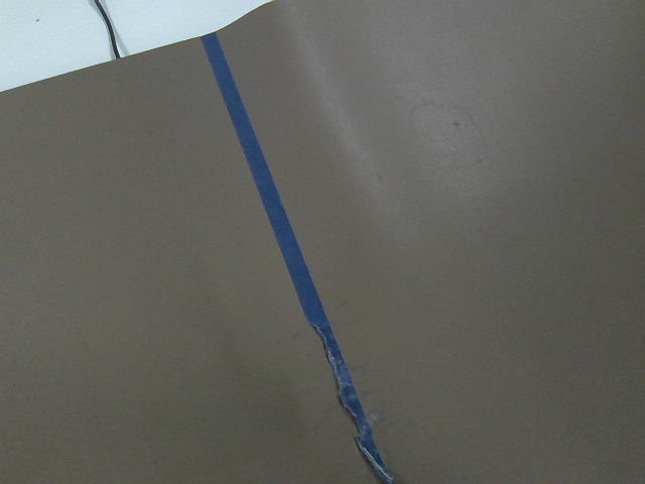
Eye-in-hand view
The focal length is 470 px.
Q: For the log: distance between the spot at (56, 460) and the spot at (270, 96)?
(A) 0.152m (B) 0.102m (C) 0.068m (D) 0.227m
A: D
Q: For the log: distance between the spot at (641, 376) and the spot at (445, 377)?
(A) 0.101m (B) 0.015m (C) 0.029m (D) 0.054m
A: A
Q: For the log: distance between the spot at (17, 367) and the spot at (292, 435)?
(A) 0.038m (B) 0.143m (C) 0.019m (D) 0.074m
A: B
Q: What distance separates the spot at (56, 460) from the camera?
(A) 0.151m (B) 0.222m (C) 0.103m (D) 0.326m
A: B
Q: Which has more distance from the camera: the spot at (17, 367) or the spot at (270, 96)?
(A) the spot at (270, 96) (B) the spot at (17, 367)
A: A
Q: What's the distance to the spot at (445, 377) from the camera position?
(A) 0.237m (B) 0.157m
A: A
Q: Please tell me the depth of the spot at (579, 365) as seen from the camera.
(A) 0.241m (B) 0.496m
A: A
Q: What's the z-distance of the spot at (641, 376) from the camera?
(A) 0.239m (B) 0.128m
A: A
